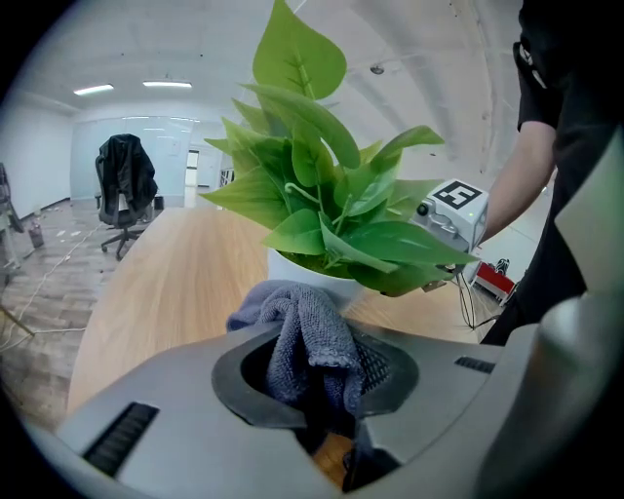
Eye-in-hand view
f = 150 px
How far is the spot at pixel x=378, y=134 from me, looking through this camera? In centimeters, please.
~417.6 centimeters
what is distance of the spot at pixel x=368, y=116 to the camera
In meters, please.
~3.375 meters
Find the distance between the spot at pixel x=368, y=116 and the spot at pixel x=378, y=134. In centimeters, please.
~105.4 centimeters
